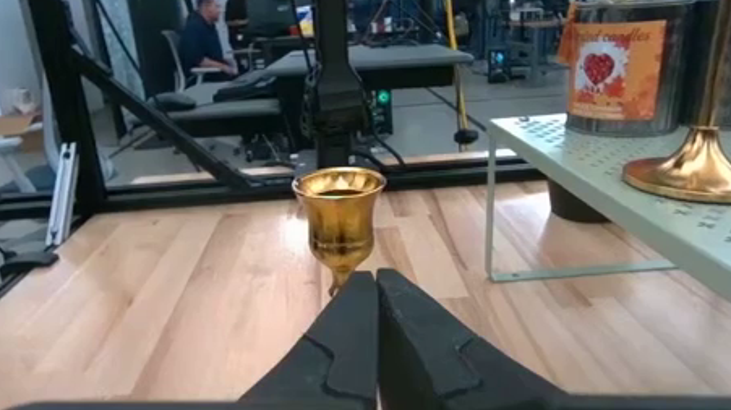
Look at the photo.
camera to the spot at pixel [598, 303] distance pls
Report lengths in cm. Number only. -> 46.0
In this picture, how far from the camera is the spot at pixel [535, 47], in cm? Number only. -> 552.4
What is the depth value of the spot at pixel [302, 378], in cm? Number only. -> 6.2
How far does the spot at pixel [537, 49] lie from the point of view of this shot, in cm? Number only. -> 553.8
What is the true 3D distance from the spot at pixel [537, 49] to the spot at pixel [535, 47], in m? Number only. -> 0.028
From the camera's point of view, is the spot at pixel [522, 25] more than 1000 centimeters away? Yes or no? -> no
